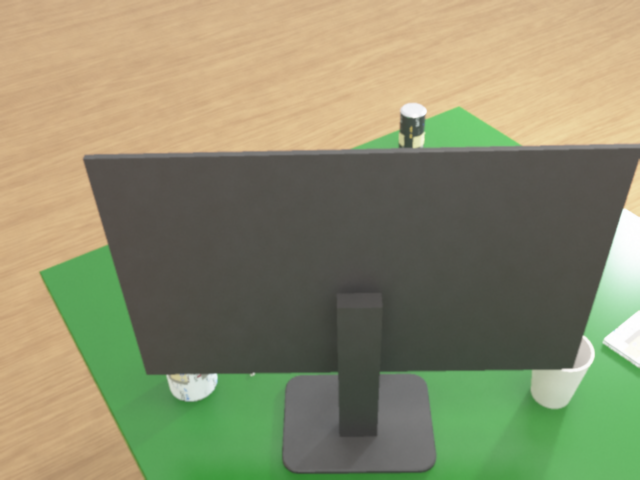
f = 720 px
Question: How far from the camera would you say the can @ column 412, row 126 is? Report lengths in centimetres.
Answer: Its depth is about 148.6 cm.

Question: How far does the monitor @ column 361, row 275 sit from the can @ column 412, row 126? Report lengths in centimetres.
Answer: The distance is about 69.4 cm.

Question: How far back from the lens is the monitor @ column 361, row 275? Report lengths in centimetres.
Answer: The depth is 86.6 cm.

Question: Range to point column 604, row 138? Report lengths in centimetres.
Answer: Around 296.8 cm.

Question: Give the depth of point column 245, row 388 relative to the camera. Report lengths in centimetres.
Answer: It's 112.5 cm away.

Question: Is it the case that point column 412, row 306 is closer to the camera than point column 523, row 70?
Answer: yep

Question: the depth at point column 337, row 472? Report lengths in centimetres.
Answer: Looks like 100.4 cm.

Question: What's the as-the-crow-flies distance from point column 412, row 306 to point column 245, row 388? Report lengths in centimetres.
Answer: About 35.6 cm apart.

